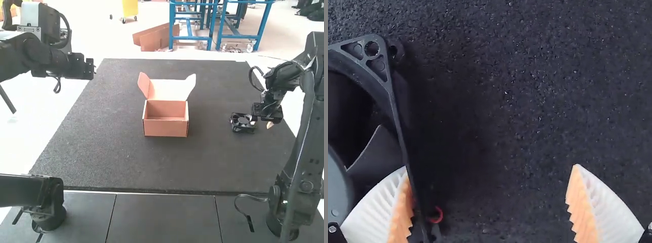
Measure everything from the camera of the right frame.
[INFO] farther-by point 602,32 vs point 353,57 (cm): 3.3
[INFO] farther-by point 550,76 vs point 391,133 (cm): 2.2
[INFO] point 514,133 observed depth (cm): 12.2
[INFO] depth reading for point 471,227 (cm): 13.0
